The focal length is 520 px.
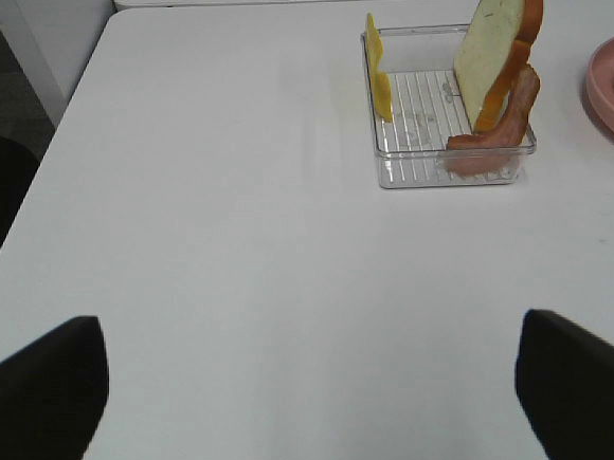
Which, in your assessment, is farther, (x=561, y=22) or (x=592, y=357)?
(x=561, y=22)

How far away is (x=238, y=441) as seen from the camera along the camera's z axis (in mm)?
343

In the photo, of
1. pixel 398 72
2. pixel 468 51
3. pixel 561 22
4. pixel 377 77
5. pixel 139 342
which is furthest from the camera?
pixel 561 22

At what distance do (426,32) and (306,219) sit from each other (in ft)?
0.864

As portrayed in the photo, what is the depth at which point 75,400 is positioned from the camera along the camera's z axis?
10.7 cm

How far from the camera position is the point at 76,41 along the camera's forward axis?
60.4cm

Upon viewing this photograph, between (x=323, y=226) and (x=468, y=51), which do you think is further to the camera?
(x=468, y=51)

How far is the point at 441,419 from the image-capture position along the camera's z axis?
0.345 m

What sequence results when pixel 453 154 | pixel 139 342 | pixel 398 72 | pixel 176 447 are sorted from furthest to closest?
pixel 398 72 → pixel 453 154 → pixel 139 342 → pixel 176 447

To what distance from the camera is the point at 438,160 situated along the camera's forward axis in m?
0.453

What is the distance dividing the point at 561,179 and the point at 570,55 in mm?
200

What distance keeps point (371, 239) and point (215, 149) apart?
0.609ft

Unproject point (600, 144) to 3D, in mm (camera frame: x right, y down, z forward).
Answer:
(280, -82, 497)

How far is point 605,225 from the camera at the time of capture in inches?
17.23

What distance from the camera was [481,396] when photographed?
353 millimetres

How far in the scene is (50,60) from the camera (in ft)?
1.811

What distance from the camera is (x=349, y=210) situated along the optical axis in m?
0.460

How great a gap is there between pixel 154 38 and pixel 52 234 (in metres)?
0.304

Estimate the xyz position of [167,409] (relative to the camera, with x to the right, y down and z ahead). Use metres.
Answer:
(-0.093, 0.121, 0.359)

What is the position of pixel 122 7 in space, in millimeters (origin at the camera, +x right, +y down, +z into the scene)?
(-247, -297, 697)

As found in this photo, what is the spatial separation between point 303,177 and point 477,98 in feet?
0.612

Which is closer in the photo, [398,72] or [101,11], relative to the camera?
[398,72]

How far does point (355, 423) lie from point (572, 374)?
0.871 ft
